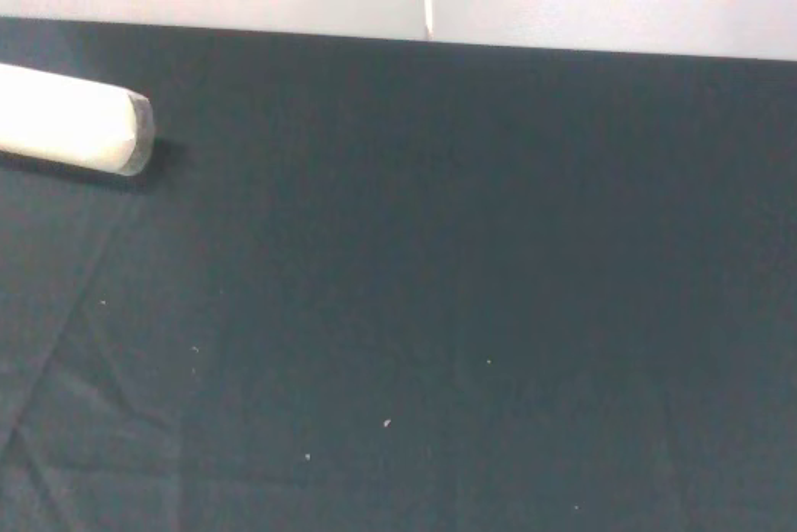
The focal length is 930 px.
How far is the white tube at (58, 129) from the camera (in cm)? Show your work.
Actual size ≈ 4.8 cm
Opposite edges: (53, 159), (69, 77)
Apparent size = √((69 − 53)² + (159 − 77)²) = 84 px
Depth = focal length × actual size ÷ apparent size = 930 × 4.8 ÷ 84 = 53.1 cm
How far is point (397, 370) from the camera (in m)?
0.464
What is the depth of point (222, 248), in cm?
51.7
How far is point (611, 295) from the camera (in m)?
0.497
